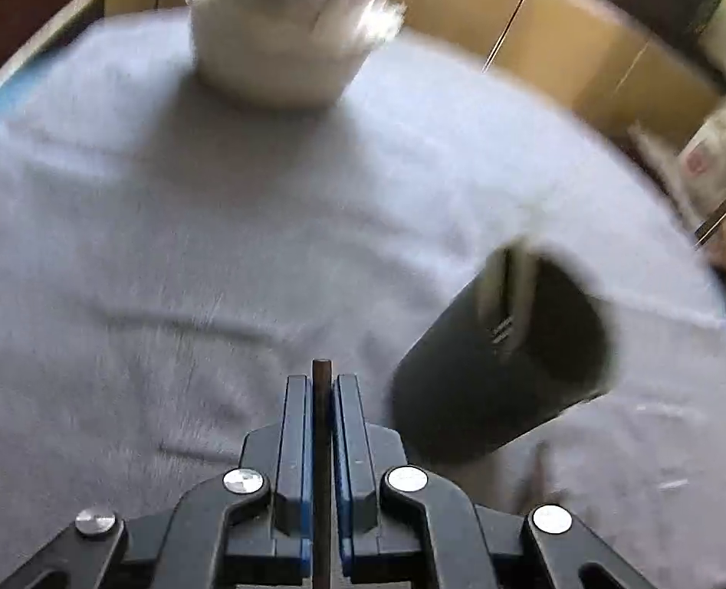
[request] Depth of pixel (207, 434) from the viewer? Reply in plain English.
[reply] Maybe 21.4 cm.
[request] Depth check: which is nearer the camera, pixel (279, 385) or pixel (377, 155)? Reply in plain English.
[reply] The closer one is pixel (279, 385).
[request] Which is nearer to us in this shot, pixel (428, 34) or pixel (244, 216)? Reply in plain English.
[reply] That would be pixel (244, 216).
[request] How far does the camera sit from pixel (471, 148)? Reply in plain English.
[reply] About 45.6 cm from the camera.
